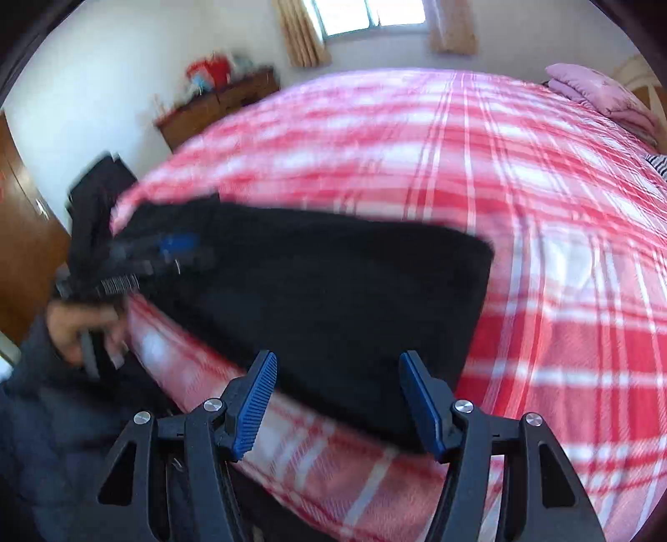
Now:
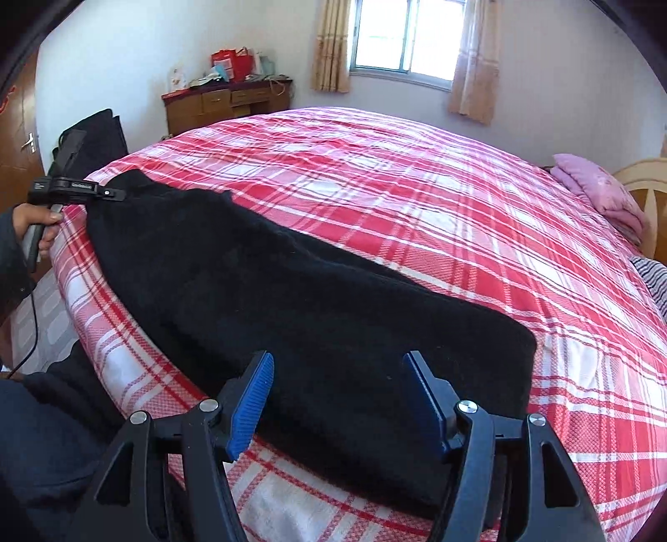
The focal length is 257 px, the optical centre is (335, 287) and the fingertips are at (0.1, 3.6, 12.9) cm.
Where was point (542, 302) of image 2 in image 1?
[516, 205]
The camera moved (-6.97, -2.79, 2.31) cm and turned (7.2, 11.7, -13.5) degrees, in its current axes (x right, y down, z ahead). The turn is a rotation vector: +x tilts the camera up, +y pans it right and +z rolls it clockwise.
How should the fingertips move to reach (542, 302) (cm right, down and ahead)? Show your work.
Match in image 1: (516, 205)
Lens distortion: too large to triangulate
Depth by eye: about 19.0 cm
Right of the camera: about 20.1 cm
Down from the camera: about 1.5 cm
From the fingertips = (right, down, depth) - fingertips = (20.1, 1.5, 19.0) - (0.1, 3.6, 12.9) = (20.0, -2.1, 6.1) cm
If I closed now, would that point be between the fingertips? no
